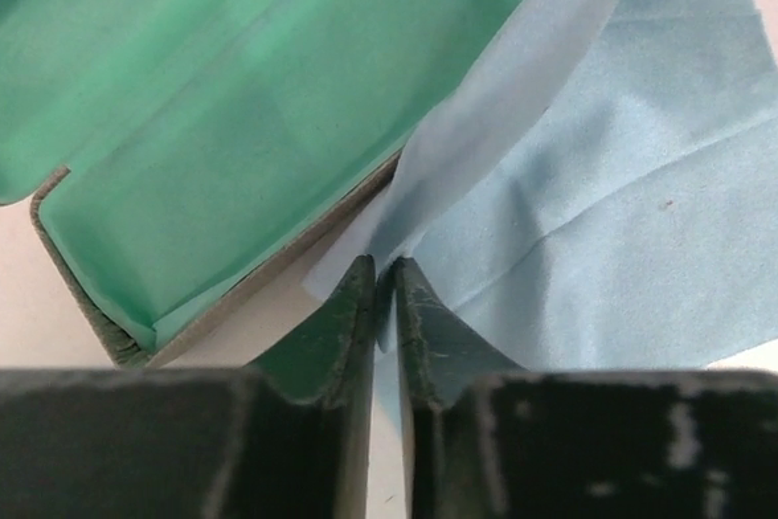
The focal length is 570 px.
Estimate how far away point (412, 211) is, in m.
0.147
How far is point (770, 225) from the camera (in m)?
0.143
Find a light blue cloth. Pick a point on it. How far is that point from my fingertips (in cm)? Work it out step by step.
Where the fingertips would meet: at (384, 272), depth ≈ 14.9 cm
Light blue cloth: at (615, 227), depth ≈ 14.9 cm
Forward = object depth - fingertip depth = 14.9 - 14.9 = 0.0 cm
Right of the fingertips ≈ 6.1 cm
Down from the fingertips ≈ -1.2 cm
Distance = √(forward² + right² + down²) = √(0.0² + 6.1² + (-1.2)²) = 6.2 cm
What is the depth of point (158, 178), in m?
0.182
